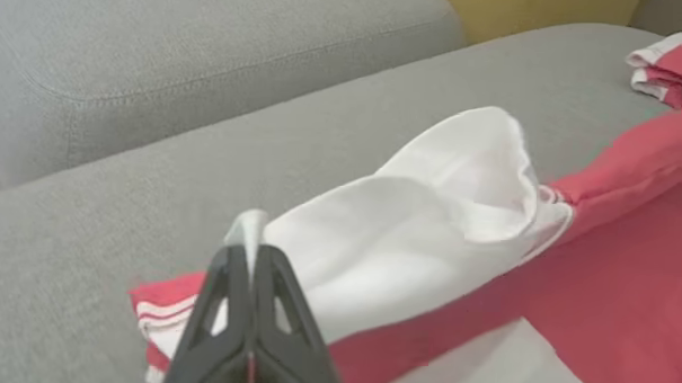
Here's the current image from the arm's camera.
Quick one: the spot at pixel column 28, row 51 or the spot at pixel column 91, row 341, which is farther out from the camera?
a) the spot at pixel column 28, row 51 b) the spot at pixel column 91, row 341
a)

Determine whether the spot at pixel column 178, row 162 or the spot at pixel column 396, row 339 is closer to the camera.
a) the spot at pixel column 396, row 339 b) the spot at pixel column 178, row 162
a)

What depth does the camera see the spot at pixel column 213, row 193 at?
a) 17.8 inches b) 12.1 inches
b)

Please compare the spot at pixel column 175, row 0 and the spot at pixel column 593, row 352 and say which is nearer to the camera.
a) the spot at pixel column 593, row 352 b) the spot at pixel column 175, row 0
a)

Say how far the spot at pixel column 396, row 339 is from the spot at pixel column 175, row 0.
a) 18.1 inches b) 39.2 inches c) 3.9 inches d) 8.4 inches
a)

